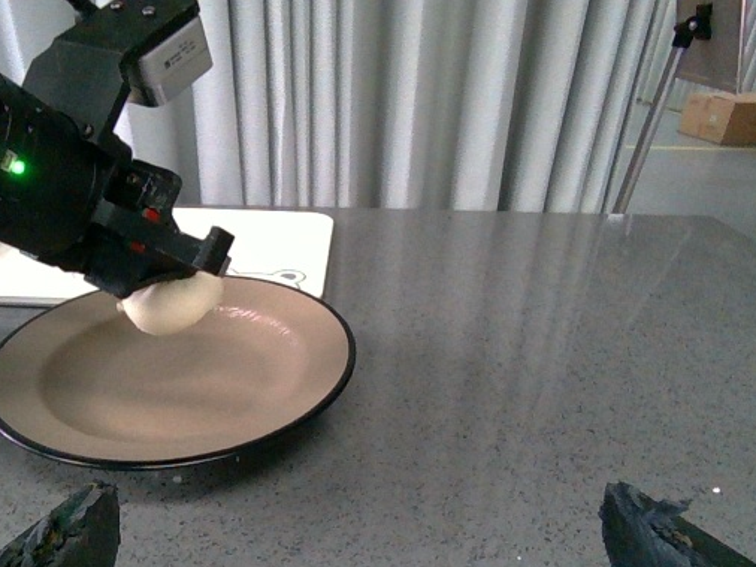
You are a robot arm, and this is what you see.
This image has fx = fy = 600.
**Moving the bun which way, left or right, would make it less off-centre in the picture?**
right

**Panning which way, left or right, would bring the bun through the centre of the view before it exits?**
left

